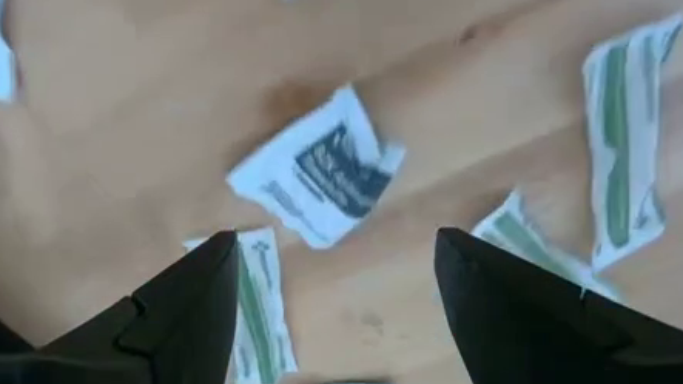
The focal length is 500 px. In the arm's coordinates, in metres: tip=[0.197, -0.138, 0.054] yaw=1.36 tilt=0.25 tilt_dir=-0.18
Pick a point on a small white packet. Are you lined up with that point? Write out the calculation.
Small white packet: pixel (316, 170)
Where the gripper would land: (320, 129)
Offset right in the picture ~ 0.000 m
Offset up in the picture ~ -0.013 m
Picture right, in the arm's axes = (cos(yaw), sin(yaw)) = (cos(1.36), sin(1.36)) = (0.209, 0.978)
Picture up, in the arm's axes = (-sin(yaw), cos(yaw)) = (-0.978, 0.209)
Move = offset right * picture right + offset up * picture up = 0.000 * (0.209, 0.978) + (-0.013) * (-0.978, 0.209) = (0.013, -0.003) m
Goal = tip + move = (0.197, -0.138) + (0.013, -0.003) = (0.210, -0.141) m
Length of the move = sqrt(0.013**2 + (-0.003)**2) = 0.013 m
Lined up (within 0.02 m)? 0.013 < 0.02, so yes
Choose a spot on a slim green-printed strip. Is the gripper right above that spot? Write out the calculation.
Slim green-printed strip: pixel (258, 312)
Where the gripper would land: (320, 129)
Offset right in the picture ~ -0.022 m
Offset up in the picture ~ -0.090 m
Picture right, in the arm's axes = (cos(yaw), sin(yaw)) = (cos(1.36), sin(1.36)) = (0.209, 0.978)
Picture up, in the arm's axes = (-sin(yaw), cos(yaw)) = (-0.978, 0.209)
Move = offset right * picture right + offset up * picture up = -0.022 * (0.209, 0.978) + (-0.090) * (-0.978, 0.209) = (0.083, -0.040) m
Goal = tip + move = (0.197, -0.138) + (0.083, -0.040) = (0.280, -0.178) m
Length of the move = sqrt(0.083**2 + (-0.040)**2) = 0.092 m
Lined up (within 0.02 m)? 0.092 >= 0.02, so no
